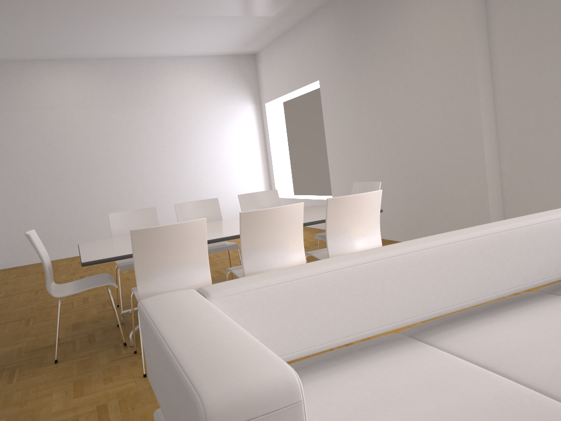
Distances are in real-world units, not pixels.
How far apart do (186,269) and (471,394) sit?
2.12m

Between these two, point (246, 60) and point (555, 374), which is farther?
point (246, 60)

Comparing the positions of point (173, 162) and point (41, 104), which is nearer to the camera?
point (41, 104)

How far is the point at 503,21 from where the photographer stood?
15.4ft

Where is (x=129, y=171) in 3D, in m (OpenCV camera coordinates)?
(-2.83, -0.54, 9.08)

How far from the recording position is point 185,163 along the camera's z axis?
950 centimetres

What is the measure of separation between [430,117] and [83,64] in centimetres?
631

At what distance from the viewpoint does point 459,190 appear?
5307mm

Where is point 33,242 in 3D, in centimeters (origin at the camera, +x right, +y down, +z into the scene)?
(-173, 29, 340)

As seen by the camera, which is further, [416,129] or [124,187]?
[124,187]

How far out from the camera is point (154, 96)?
9232mm

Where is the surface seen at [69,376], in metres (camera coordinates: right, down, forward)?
(-1.38, 1.15, 3.18)

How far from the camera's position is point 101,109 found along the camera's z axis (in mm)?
8857

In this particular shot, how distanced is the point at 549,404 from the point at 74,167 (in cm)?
872

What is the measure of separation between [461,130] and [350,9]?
2.62 meters

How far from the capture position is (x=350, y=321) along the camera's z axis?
1.59 meters

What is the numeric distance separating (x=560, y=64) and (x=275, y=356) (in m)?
4.38

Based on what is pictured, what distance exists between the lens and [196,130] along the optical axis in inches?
377

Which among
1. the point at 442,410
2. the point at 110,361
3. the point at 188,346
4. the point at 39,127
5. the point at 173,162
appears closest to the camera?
the point at 188,346

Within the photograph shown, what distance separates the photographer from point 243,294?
4.86 feet

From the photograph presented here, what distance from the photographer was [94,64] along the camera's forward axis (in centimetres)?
880

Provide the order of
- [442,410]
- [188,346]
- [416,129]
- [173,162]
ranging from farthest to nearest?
1. [173,162]
2. [416,129]
3. [442,410]
4. [188,346]

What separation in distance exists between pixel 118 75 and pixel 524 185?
7.16m
